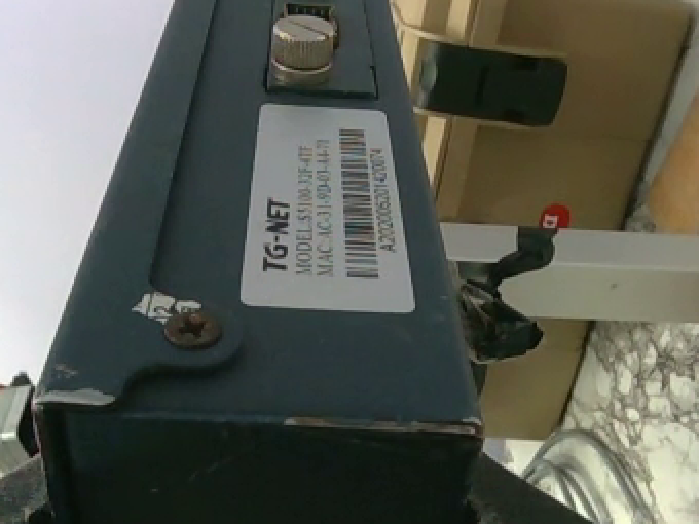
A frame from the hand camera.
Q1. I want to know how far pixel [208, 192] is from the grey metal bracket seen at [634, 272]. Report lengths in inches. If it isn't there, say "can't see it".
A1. 10.7 inches

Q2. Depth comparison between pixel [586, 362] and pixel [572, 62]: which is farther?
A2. pixel [586, 362]

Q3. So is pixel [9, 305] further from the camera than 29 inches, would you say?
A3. yep

